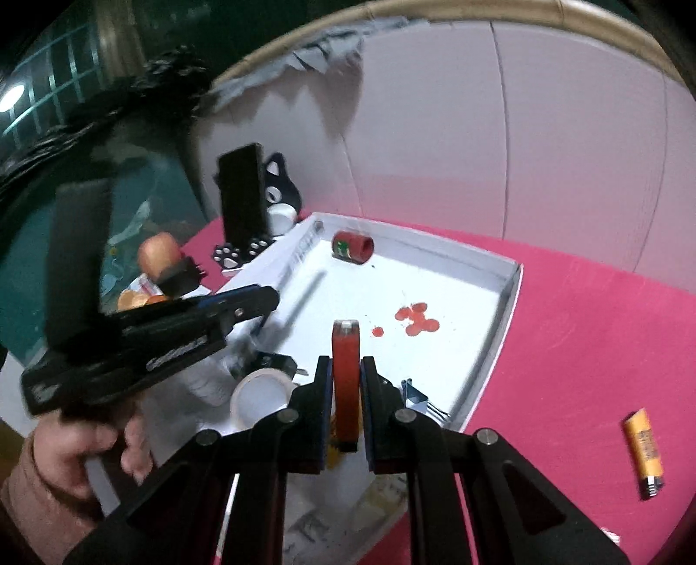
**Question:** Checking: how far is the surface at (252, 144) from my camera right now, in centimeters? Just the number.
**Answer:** 30.2

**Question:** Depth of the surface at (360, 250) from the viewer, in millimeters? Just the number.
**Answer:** 283

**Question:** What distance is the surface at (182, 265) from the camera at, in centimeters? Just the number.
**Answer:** 34.0

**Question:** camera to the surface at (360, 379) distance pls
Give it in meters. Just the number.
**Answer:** 0.108

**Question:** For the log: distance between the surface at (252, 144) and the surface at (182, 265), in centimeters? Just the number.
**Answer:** 19.8

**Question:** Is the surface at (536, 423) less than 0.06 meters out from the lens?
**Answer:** no

